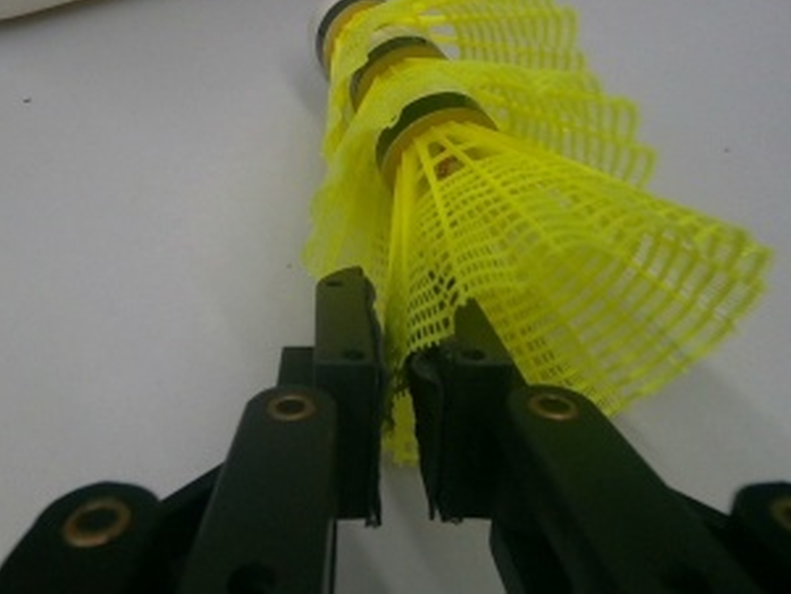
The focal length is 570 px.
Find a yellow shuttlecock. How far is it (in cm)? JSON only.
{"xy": [445, 211], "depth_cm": 9.1}
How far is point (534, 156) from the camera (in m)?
0.097
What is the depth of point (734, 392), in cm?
12.0
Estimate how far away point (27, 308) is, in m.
0.136
